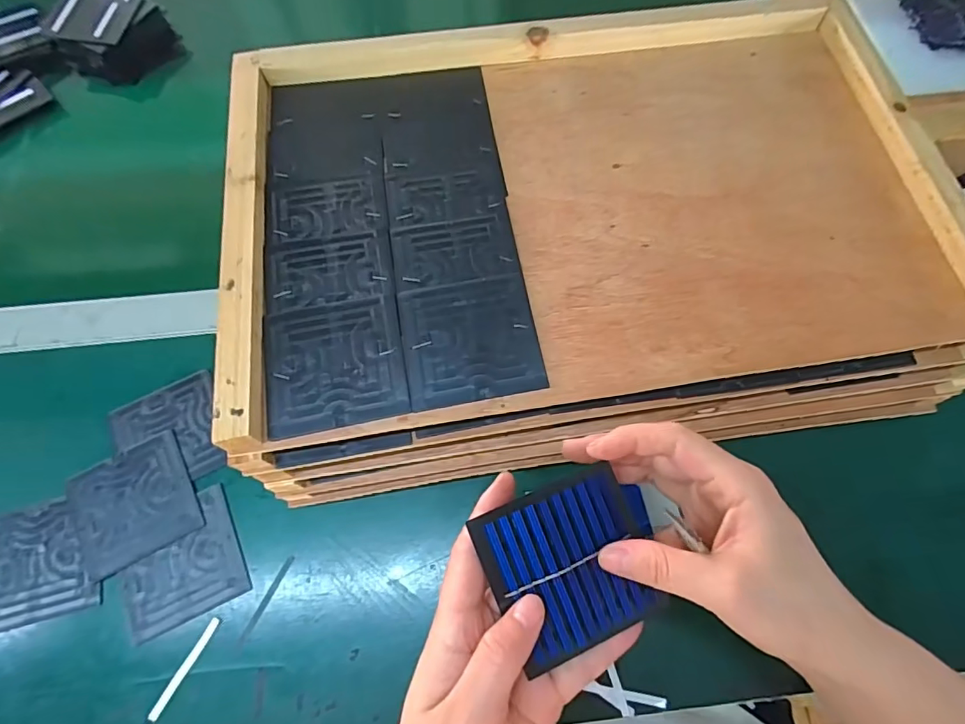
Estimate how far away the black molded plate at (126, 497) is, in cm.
36.6
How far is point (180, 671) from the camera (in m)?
0.332
